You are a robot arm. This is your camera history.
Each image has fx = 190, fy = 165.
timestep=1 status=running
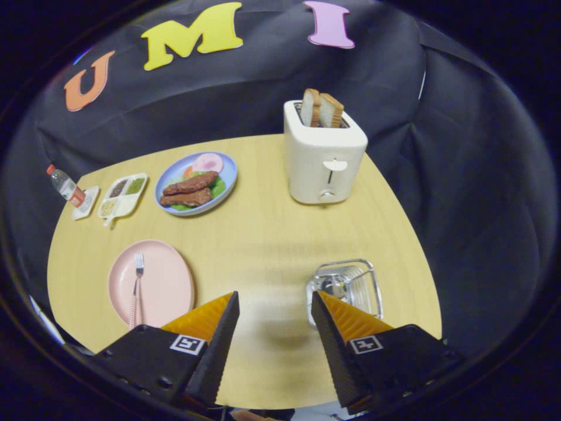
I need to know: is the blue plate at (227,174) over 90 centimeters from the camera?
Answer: no
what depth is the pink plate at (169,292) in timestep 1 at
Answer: 25.8 centimeters
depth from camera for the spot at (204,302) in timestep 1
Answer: 26.0 centimeters
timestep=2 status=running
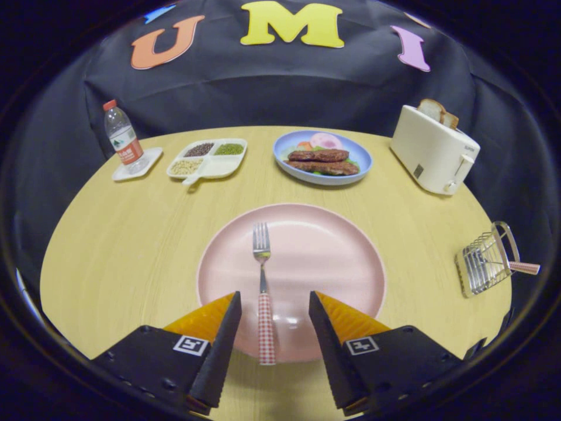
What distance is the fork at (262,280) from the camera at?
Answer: 18.6 centimeters
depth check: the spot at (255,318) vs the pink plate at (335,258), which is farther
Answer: the pink plate at (335,258)
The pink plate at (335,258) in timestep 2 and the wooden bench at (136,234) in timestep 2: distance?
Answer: 31.1 centimeters
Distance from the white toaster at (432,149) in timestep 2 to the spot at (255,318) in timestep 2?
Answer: 44.1 centimeters
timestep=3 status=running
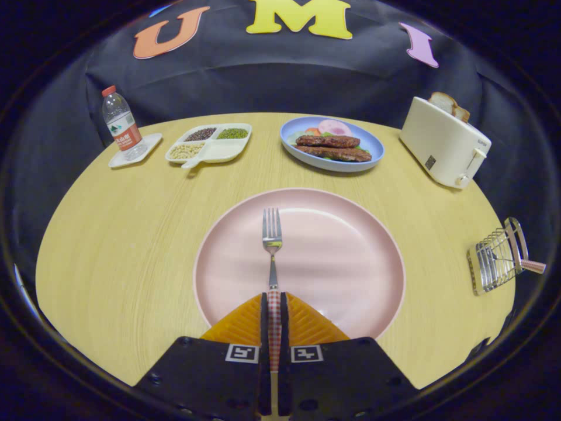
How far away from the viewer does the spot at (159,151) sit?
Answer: 35.1 centimeters
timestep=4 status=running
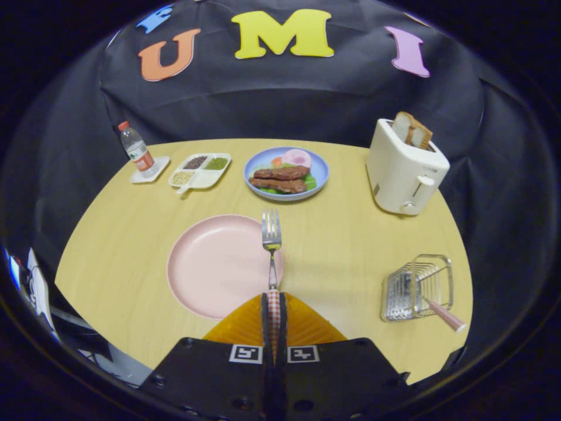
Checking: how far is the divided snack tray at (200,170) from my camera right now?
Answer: 47.6 centimeters
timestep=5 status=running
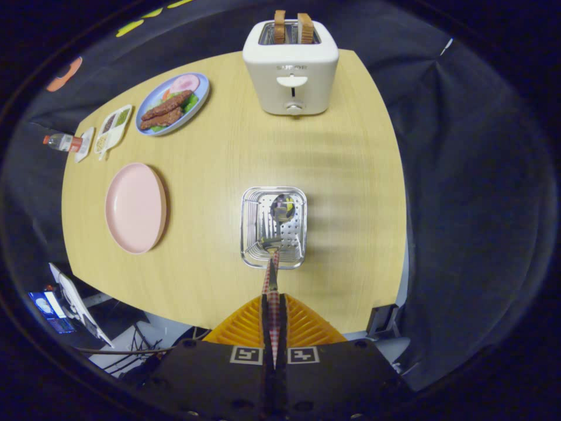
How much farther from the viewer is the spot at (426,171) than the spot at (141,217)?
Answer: 20.2 centimeters
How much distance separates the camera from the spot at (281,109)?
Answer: 28.0 centimeters
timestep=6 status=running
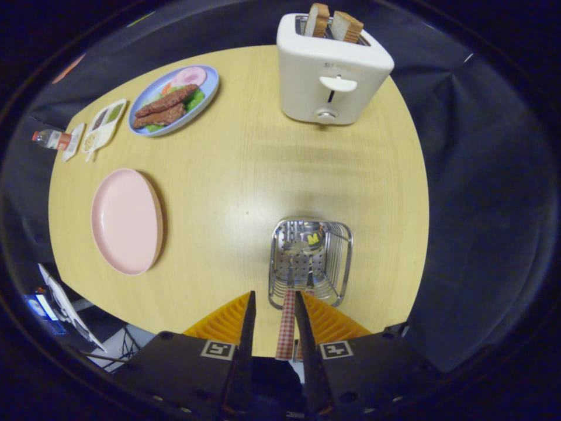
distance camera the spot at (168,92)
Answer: 25.1 centimeters
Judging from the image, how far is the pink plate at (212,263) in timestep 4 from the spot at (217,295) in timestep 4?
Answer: 6.8 centimeters
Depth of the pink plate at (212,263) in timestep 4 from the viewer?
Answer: 30.1 centimeters
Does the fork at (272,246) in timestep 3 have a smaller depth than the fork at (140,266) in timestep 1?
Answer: yes
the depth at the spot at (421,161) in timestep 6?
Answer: 26.1 centimeters
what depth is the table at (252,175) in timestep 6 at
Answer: 27.2 centimeters
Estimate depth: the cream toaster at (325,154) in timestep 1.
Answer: 27.3 centimeters
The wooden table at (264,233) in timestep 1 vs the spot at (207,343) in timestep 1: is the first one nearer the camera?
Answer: no
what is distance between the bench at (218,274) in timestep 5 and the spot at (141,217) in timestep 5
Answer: 22.3 centimeters
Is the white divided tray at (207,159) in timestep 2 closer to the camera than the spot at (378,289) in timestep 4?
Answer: no
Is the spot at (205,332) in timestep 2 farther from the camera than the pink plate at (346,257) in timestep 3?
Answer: no
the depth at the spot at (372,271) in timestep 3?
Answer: 17.3 centimeters
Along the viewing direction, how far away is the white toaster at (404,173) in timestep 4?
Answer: 28.9 centimeters
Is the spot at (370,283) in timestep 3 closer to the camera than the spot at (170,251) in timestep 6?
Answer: yes
